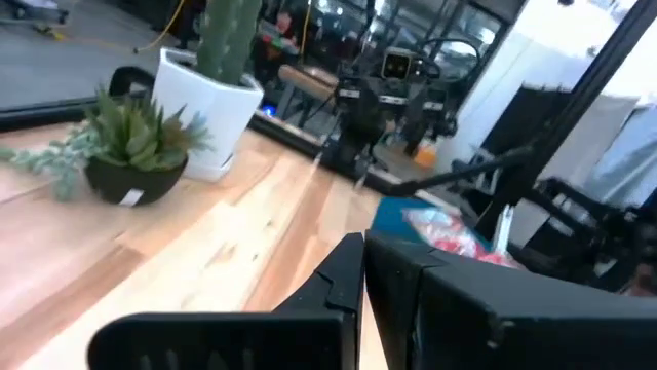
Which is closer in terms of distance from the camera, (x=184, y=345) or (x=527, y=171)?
(x=184, y=345)

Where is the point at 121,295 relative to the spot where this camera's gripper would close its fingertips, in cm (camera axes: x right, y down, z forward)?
(-17.7, 6.5, 15.2)

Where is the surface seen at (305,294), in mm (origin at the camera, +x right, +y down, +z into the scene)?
(-5, 21, 66)

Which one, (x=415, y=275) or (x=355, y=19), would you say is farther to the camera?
(x=355, y=19)

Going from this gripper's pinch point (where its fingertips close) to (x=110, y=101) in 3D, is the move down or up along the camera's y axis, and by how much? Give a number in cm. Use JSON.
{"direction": "up", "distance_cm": 9.8}

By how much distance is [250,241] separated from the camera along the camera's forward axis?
402mm

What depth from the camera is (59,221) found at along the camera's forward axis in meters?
0.298

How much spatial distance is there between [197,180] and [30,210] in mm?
195

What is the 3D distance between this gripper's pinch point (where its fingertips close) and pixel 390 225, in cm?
41.0

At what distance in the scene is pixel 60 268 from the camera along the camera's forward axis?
25.9cm

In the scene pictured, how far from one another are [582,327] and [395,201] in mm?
541

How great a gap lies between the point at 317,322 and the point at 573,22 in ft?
14.136

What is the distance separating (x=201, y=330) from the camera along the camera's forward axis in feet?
0.121

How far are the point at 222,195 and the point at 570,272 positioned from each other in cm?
94.4

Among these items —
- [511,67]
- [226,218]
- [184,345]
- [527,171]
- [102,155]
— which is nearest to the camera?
[184,345]

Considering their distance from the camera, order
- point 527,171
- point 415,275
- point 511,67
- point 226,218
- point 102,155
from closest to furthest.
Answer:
1. point 415,275
2. point 102,155
3. point 226,218
4. point 527,171
5. point 511,67

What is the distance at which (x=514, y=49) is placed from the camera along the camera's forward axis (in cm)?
348.5

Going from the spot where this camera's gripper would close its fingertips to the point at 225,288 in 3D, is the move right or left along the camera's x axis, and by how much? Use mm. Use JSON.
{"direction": "left", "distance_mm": 111}

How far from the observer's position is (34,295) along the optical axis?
0.233m

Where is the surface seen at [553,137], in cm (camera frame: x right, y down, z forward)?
(46.4, -10.9, 68.8)

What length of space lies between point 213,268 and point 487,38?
12.851 feet

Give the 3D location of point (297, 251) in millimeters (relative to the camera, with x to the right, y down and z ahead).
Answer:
(-44, 80, 428)

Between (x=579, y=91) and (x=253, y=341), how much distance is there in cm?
81.8

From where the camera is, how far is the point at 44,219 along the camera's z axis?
0.961 ft

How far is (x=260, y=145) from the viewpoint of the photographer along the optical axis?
0.718 meters

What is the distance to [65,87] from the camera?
89.92 inches
